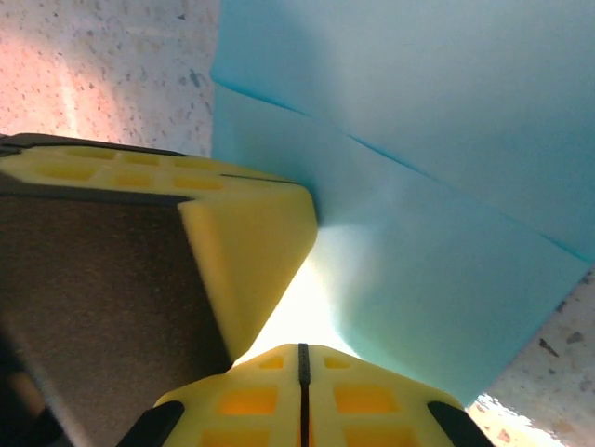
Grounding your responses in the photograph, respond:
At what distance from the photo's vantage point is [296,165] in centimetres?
9.4

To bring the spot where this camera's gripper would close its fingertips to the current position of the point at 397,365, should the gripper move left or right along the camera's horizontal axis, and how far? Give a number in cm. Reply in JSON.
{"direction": "right", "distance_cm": 2.5}

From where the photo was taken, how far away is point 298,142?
9.1cm

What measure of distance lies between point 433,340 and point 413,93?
0.06 meters

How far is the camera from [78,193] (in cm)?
5.4

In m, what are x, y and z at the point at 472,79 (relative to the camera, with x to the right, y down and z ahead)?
(0.030, -0.025, 0.062)

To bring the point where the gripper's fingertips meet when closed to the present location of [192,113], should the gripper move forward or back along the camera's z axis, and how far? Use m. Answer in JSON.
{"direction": "forward", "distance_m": 0.019}

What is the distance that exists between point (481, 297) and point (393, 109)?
0.04 m

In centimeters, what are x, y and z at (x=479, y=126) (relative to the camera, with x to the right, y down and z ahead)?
(3.2, -1.8, 6.4)

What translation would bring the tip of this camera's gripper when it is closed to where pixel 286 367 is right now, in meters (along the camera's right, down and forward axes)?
(-0.004, -0.006, -0.018)

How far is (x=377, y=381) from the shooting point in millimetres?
70

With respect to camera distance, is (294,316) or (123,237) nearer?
(123,237)

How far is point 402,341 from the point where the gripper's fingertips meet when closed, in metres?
0.03

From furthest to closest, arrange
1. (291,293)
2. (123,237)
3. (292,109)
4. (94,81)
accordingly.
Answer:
(94,81), (291,293), (292,109), (123,237)

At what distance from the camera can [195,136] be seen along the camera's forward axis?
0.12 metres

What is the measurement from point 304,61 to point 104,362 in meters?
0.07

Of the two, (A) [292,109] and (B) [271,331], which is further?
(B) [271,331]

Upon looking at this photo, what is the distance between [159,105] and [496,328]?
11.7cm

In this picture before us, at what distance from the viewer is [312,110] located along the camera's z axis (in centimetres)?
8.5

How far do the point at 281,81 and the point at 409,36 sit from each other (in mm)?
32

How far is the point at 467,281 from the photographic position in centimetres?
7.7

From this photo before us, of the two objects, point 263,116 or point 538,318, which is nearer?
point 538,318

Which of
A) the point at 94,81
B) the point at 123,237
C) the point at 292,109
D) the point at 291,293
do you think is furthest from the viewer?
the point at 94,81

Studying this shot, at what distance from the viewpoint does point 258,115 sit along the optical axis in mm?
96

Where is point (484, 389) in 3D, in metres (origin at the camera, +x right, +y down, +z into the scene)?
(0.043, 0.038, 0.083)

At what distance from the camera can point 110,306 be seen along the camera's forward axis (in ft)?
0.20
